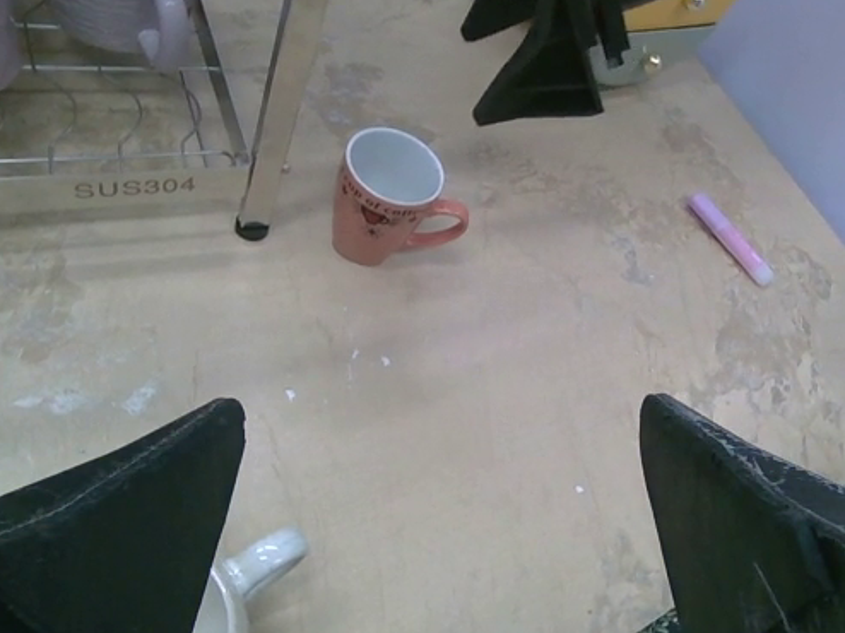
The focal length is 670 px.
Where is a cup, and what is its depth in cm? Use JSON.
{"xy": [368, 194], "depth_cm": 42.9}
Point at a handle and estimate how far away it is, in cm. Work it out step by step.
Position in the image: (272, 556)
Edges: (233, 583), (304, 536)
Size in pixels = √((304 - 233)² + (583 - 536)²) = 85 px
Real size ≈ 3.6 cm
Distance = focal length · real size / size in pixels = 670 · 3.6 / 85 = 28.4 cm
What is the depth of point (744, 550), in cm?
9.2
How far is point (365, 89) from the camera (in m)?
0.612
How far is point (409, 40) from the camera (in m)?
0.680
